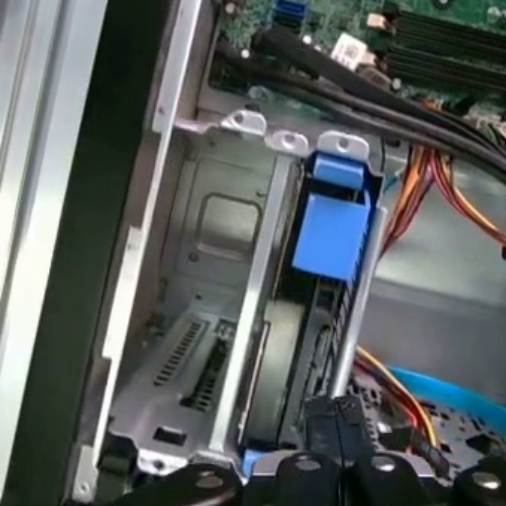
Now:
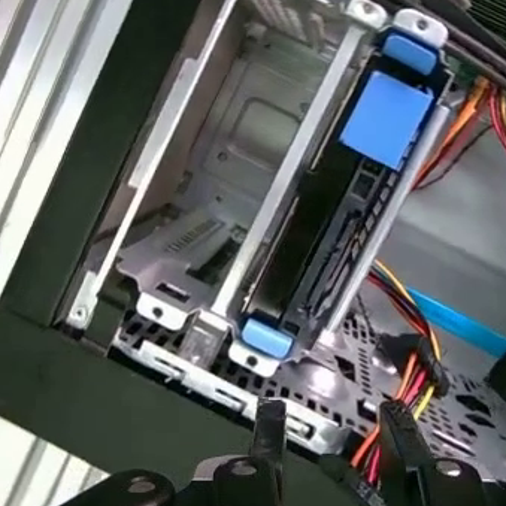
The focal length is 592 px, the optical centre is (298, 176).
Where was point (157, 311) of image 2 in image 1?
[158, 463]
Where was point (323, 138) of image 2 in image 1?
[277, 264]
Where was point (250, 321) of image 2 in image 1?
[248, 452]
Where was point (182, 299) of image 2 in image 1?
[180, 441]
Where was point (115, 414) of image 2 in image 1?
out of view
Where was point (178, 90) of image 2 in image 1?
[129, 259]
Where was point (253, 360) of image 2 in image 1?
hidden
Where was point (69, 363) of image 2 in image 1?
out of view
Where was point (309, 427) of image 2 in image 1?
out of view
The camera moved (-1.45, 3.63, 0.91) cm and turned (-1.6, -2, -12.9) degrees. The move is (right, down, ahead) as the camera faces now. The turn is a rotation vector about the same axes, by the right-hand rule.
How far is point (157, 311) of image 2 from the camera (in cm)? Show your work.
Match in image 1: (158, 463)
Lens distortion: small
Without the rotation = (158, 463) rotated by (1.6, 2, 12.9) degrees = (124, 405)
Disparity in y = 405 - 311 = 94 px
Pixels from centre = 405 - 176 = 229 px
Depth = (focal length · move down - pixels from centre · move ahead) / disparity = (592 · 3.63 - 229 · 0.91) / 94 = (2148.96 - 208.39) / 94 = 1940.57 / 94 = 20.6 cm
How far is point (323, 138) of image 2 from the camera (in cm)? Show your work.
Match in image 1: (277, 264)
Lens distortion: small
Without the rotation = (277, 264) rotated by (1.6, 2, 12.9) degrees = (280, 243)
Disparity in y = 243 - 138 = 105 px
Pixels from centre = 243 - 176 = 67 px
Depth = (focal length · move down - pixels from centre · move ahead) / disparity = (592 · 3.63 - 67 · 0.91) / 105 = (2148.96 - 60.97) / 105 = 2087.99 / 105 = 19.9 cm
